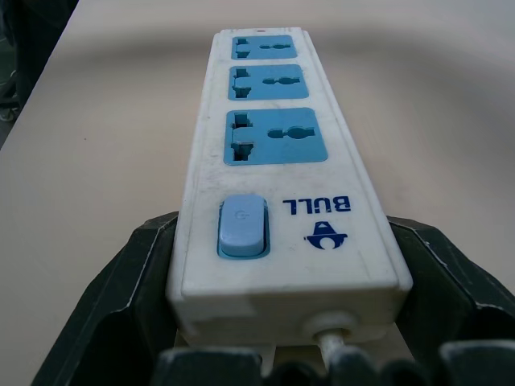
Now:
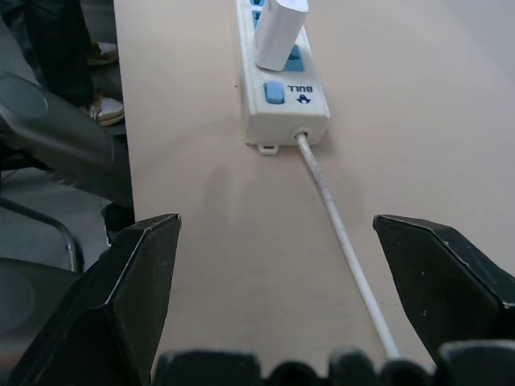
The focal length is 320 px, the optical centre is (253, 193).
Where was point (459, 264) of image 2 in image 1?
on the gripper
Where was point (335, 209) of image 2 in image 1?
out of view
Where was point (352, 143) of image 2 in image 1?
hidden
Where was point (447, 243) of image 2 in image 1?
on the gripper
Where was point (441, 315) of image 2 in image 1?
on the gripper
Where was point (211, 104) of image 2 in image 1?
hidden
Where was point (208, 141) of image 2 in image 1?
hidden
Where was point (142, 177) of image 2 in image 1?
out of view
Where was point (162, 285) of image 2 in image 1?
on the gripper
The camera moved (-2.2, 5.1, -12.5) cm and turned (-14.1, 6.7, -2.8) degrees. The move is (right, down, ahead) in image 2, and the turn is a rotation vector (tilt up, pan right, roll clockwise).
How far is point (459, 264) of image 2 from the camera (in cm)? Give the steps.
In image 1: it moves with the camera, so can't triangulate
Depth: about 6.5 cm
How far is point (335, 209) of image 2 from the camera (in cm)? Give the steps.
In image 1: out of view, so can't triangulate
Depth: about 22.9 cm
